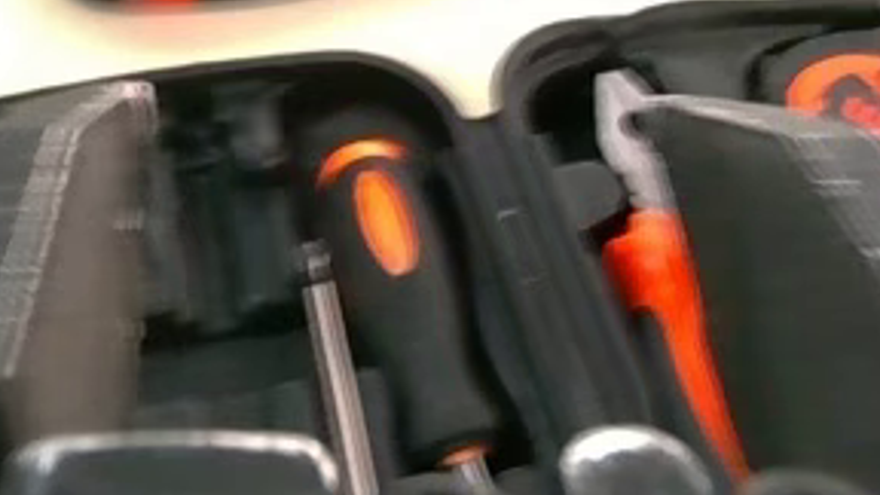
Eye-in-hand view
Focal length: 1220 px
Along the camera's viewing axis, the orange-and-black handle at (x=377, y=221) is 272 mm out.
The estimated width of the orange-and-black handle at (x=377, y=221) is 25 mm.
